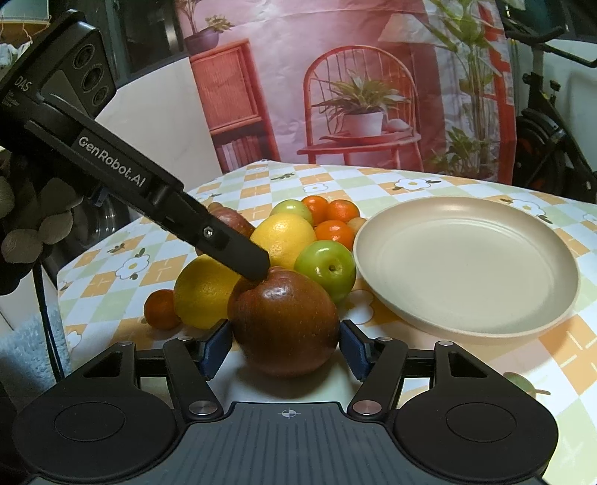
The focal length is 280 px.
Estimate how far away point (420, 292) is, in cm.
18.8
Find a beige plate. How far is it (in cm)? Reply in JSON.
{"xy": [466, 261], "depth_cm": 20.0}
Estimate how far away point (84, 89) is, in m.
0.107
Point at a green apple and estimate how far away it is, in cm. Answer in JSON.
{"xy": [326, 267], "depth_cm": 18.5}
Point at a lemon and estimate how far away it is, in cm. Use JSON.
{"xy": [203, 295], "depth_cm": 18.2}
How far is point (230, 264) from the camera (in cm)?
12.9
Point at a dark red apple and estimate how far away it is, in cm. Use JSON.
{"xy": [287, 321], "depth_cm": 12.0}
